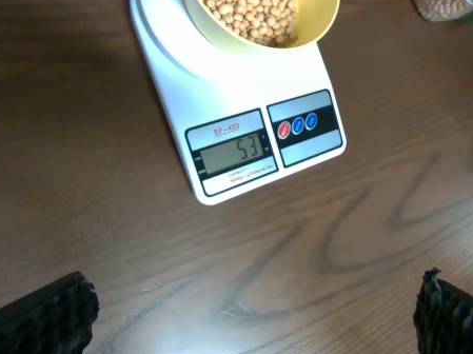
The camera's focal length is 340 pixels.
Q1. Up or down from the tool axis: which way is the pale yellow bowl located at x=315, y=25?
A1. up

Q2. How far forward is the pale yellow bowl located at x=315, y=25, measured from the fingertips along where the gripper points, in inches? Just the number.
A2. 8.3

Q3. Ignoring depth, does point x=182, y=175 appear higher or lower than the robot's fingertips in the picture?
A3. Higher.

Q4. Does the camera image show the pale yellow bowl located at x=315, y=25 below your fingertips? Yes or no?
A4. No.

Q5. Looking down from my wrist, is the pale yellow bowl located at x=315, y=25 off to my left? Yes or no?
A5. No.

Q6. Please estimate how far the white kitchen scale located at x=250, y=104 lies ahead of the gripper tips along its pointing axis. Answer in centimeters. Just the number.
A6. 20.9

